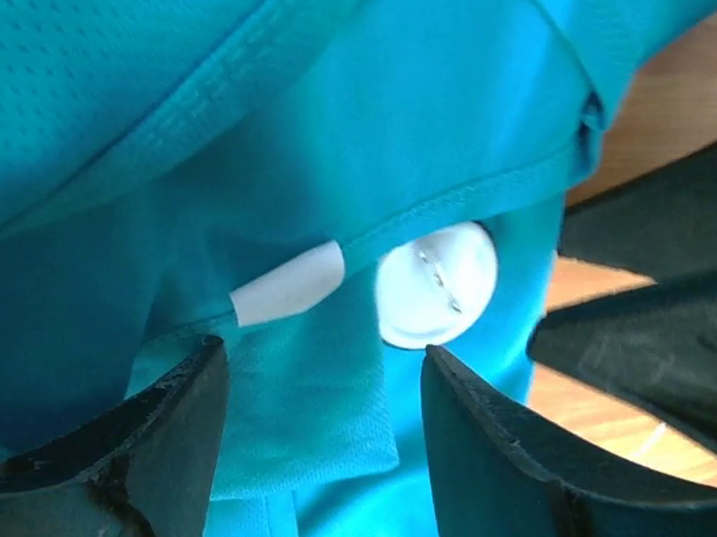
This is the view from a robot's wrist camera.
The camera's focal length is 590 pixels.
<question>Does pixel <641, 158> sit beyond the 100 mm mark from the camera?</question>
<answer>Yes</answer>
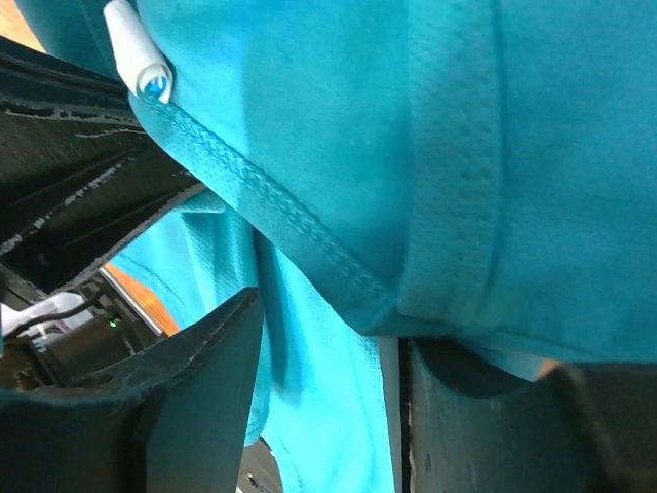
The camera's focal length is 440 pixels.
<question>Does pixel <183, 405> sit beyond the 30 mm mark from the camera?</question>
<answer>Yes</answer>
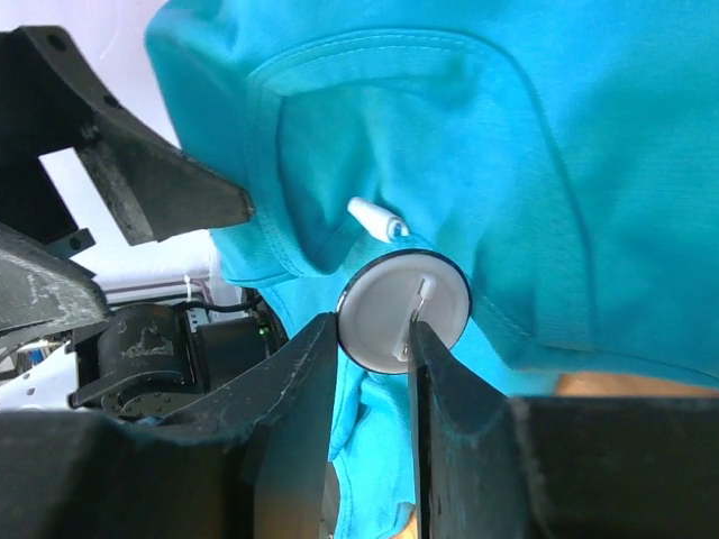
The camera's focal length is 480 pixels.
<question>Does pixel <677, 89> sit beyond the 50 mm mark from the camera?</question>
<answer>Yes</answer>
